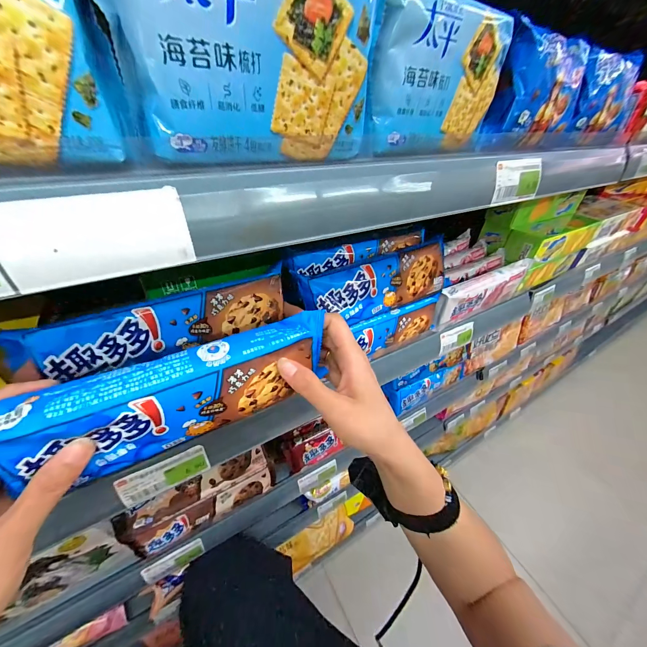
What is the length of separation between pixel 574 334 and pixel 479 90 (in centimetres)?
124.0

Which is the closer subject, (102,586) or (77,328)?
(77,328)

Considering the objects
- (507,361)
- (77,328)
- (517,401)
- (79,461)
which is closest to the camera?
(79,461)

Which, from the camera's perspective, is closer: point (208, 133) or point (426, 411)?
point (208, 133)

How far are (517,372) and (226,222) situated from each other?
3.606 feet

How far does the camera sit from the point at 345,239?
0.355m

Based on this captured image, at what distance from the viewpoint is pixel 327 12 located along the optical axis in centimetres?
14.6

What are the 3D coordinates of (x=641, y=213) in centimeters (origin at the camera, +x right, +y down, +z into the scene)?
(71.6, -24.8, 63.9)

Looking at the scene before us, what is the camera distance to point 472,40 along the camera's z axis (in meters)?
0.202

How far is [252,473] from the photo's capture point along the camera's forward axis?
0.449 metres

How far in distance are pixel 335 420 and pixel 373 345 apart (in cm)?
17.1

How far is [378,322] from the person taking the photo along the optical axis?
1.182 feet

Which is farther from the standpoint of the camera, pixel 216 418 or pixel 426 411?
pixel 426 411

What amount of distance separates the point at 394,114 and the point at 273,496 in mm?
547

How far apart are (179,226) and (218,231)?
2.2 cm

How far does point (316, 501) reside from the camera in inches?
26.08

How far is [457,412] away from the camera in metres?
0.863

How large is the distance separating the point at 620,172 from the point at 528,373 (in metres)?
0.849

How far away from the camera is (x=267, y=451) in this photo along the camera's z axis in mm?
468

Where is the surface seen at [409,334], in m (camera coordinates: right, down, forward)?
(0.122, 0.016, 0.402)

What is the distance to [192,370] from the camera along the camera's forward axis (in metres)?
0.196

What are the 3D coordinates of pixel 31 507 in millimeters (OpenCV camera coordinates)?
(-165, 104, 160)

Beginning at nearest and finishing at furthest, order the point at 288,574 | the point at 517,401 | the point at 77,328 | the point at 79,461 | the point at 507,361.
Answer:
1. the point at 79,461
2. the point at 77,328
3. the point at 288,574
4. the point at 507,361
5. the point at 517,401
